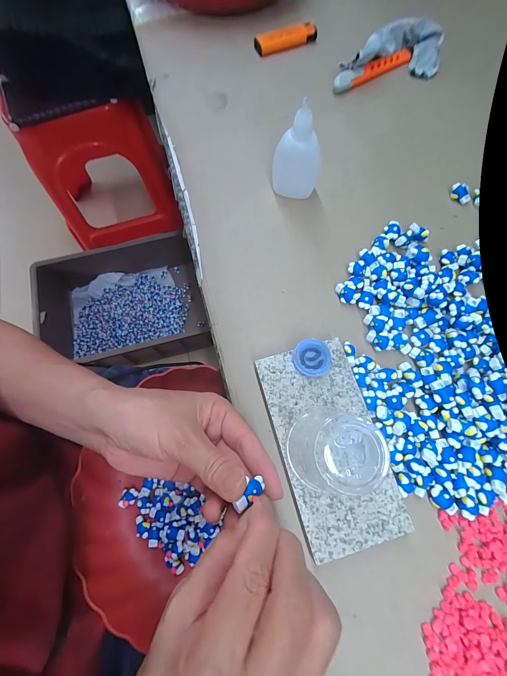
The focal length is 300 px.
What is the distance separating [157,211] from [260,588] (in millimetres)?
1028

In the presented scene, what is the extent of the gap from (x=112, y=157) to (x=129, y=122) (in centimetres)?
46.6

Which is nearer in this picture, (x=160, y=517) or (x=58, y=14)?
(x=160, y=517)

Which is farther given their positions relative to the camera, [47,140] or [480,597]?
[47,140]

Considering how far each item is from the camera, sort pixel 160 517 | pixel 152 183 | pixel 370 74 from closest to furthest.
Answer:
1. pixel 160 517
2. pixel 370 74
3. pixel 152 183

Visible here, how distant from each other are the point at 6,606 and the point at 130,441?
11.8 centimetres

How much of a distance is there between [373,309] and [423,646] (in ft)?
0.801

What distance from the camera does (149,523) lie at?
1.059 feet

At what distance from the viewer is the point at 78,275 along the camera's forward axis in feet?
3.281

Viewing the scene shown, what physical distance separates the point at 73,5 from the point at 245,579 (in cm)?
85.2

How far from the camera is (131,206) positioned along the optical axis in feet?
4.182

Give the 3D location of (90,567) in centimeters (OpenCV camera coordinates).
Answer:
(-15.5, 21.9, 28.6)

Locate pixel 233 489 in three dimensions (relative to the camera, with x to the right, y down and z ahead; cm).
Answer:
(-1.1, 8.4, 16.8)

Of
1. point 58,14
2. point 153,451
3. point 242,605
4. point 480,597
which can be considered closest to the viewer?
point 242,605

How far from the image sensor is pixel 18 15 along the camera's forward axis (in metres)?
0.501

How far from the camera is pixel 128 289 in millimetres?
1031

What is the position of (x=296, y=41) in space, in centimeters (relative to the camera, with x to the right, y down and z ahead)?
(5.6, -38.5, 39.2)

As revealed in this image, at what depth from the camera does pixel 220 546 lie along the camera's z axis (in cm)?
15.6

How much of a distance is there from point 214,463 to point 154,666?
8.7 cm

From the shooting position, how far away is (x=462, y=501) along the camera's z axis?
0.223 meters

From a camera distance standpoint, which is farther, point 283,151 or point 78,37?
point 78,37

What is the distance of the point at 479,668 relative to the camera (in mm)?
195

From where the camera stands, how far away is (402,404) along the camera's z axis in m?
0.245
